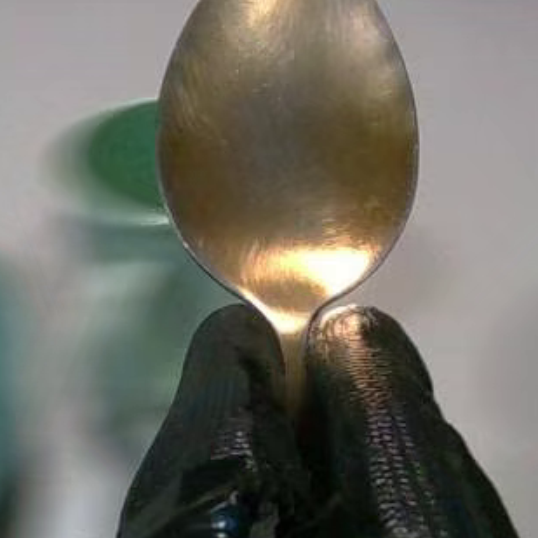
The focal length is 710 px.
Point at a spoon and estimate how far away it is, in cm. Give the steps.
Location: (286, 114)
Endpoints: (181, 236), (410, 90)
Apparent span = √((410 - 181)² + (236 - 90)²) = 272 px
Physical span ≈ 4.5 cm
Distance from the camera = focal length × physical span / apparent span = 710 × 4.5 / 272 = 11.7 cm
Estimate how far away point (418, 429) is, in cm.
6.9
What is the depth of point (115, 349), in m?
0.203
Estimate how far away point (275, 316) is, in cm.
11.1
